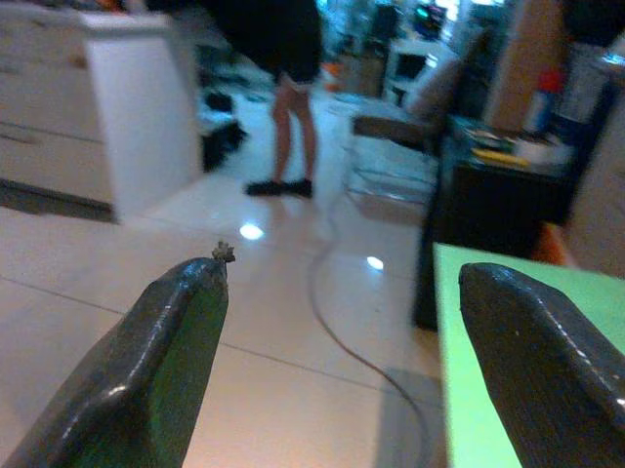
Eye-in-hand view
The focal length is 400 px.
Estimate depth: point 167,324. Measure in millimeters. It's roughly 68 mm from the lens.
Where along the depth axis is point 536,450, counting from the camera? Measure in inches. Looks like 2.7 in.
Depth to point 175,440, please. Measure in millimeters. I'd estimate 69 mm.
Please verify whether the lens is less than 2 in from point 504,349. Nope.
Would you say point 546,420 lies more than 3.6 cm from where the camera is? Yep.
